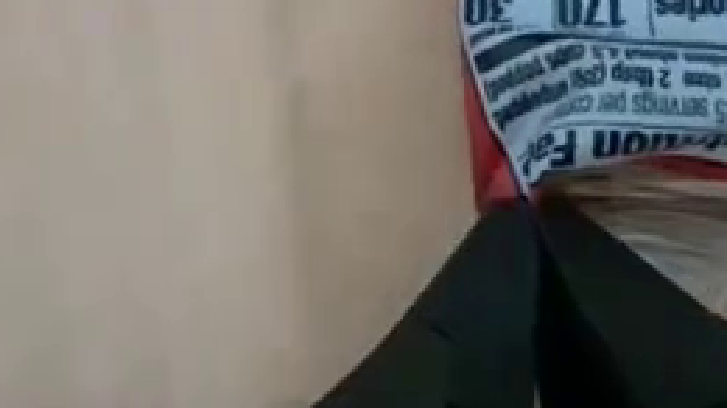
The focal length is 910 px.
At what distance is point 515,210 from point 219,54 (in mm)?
47

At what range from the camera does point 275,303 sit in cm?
11.6

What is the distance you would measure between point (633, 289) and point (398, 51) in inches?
2.10

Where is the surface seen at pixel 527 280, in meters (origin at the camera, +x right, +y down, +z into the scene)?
(0.015, 0.007, 0.083)

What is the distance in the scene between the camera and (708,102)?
0.10 metres

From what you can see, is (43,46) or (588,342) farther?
(43,46)

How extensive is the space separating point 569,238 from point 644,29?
3.2 centimetres

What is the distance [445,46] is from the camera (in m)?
0.12

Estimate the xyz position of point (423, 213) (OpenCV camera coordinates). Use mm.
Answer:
(8, 1, 117)

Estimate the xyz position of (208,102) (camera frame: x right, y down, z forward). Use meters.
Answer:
(-0.020, -0.014, 0.121)

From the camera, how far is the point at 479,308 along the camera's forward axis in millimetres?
78

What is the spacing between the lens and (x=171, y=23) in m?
0.12

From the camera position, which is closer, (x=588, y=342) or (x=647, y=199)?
(x=588, y=342)

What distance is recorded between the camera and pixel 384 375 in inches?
2.65

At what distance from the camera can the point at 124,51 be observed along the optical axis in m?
0.12

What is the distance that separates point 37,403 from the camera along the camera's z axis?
4.55 inches

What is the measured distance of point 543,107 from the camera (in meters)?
0.11

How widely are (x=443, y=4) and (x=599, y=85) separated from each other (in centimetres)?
2.7

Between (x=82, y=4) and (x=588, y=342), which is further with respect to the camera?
(x=82, y=4)
